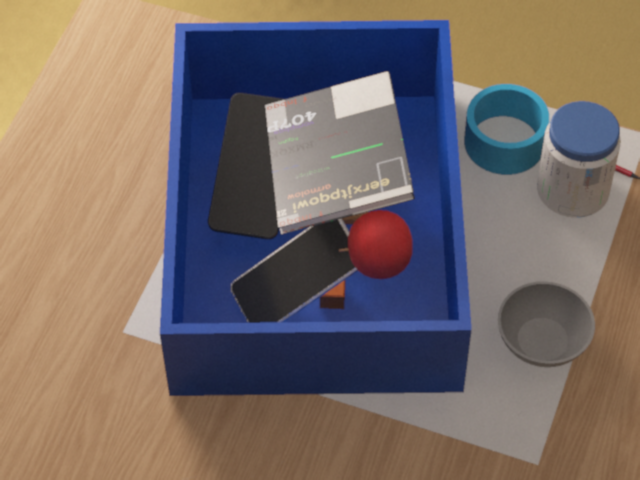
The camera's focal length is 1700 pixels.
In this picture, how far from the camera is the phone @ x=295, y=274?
1.75 meters

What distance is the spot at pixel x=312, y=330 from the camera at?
1.63 meters

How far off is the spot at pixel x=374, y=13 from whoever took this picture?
3.28 meters

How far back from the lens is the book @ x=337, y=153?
1.75 meters

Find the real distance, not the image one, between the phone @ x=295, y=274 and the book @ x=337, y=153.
0.13 meters

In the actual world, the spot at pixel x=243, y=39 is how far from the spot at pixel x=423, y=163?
0.24 meters

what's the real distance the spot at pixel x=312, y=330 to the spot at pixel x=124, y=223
0.32 meters

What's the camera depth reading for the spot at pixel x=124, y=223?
1.85 meters

